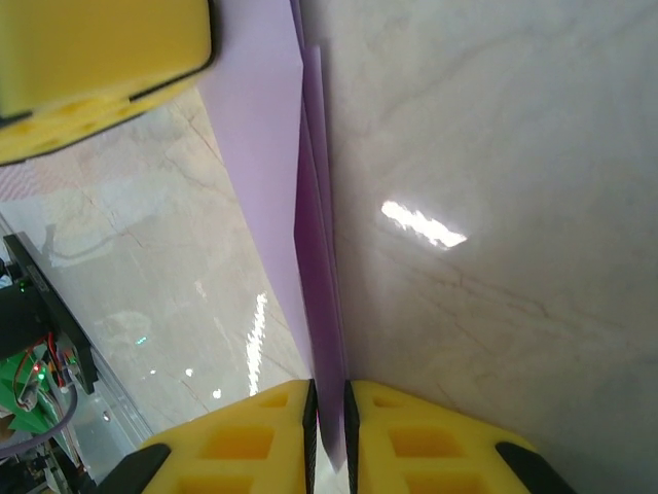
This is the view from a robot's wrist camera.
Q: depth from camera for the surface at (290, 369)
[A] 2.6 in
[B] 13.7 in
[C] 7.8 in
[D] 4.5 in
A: [D]
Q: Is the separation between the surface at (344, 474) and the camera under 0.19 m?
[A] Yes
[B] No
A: [A]
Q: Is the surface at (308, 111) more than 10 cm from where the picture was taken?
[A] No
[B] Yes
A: [A]
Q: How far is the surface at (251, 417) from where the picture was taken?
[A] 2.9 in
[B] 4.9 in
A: [A]
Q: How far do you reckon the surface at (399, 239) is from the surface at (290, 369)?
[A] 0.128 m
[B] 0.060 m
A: [B]
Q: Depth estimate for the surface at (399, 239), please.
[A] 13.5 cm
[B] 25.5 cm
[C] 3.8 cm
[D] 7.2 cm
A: [D]
